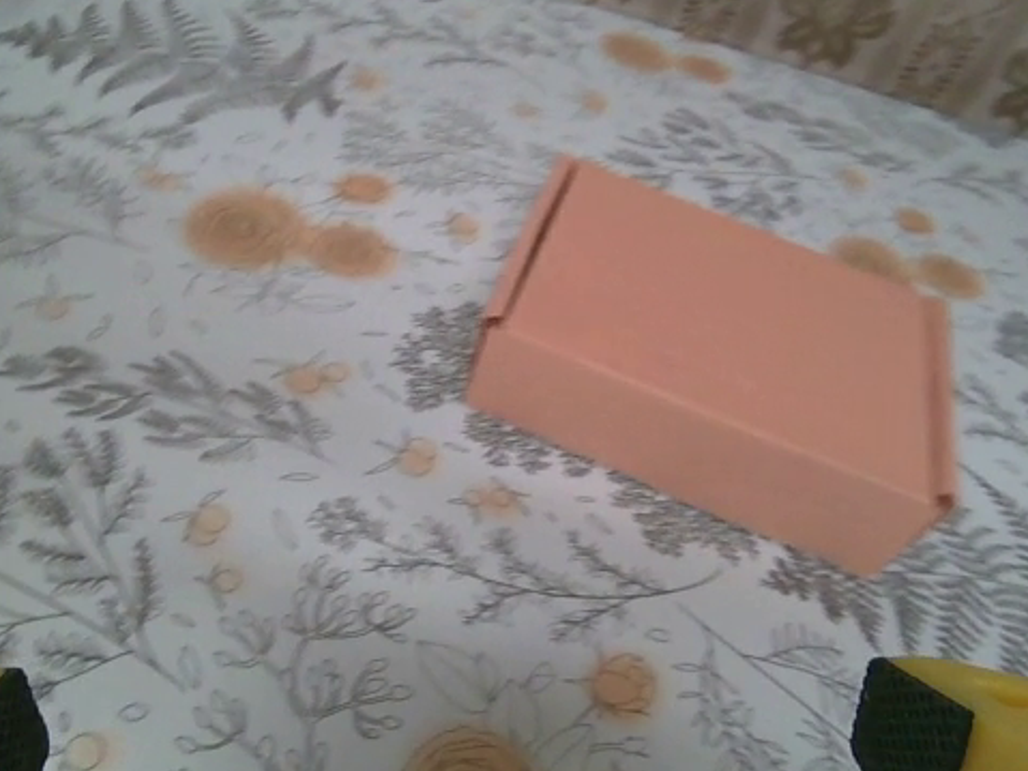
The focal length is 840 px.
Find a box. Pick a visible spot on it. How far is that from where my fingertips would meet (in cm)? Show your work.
Where the fingertips would meet: at (452, 703), depth ≈ 9.3 cm
Box: at (689, 351), depth ≈ 27.0 cm
Ahead = object depth − fingertip depth = 27.0 − 9.3 = 17.7 cm
Right of the fingertips ≈ 7.9 cm
Down from the fingertips ≈ -4.6 cm
Straight-line distance = √(ahead² + right² + down²) = √(17.7² + 7.9² + (-4.6)²) = 19.9 cm
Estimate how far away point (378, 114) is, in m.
0.389
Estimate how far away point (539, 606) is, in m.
0.251
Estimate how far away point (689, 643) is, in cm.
25.2
